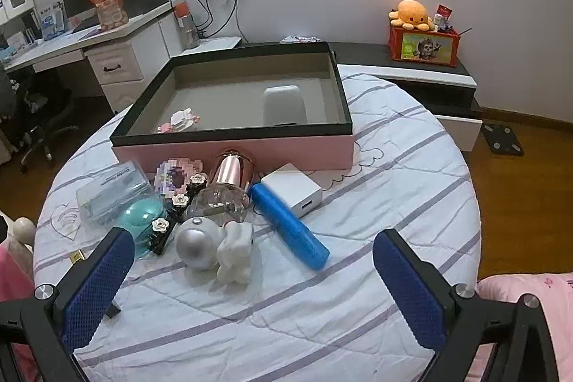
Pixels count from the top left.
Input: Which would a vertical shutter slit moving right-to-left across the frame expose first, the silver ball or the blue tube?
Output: the blue tube
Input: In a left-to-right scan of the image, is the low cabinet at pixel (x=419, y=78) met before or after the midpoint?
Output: after
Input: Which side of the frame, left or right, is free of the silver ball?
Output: right
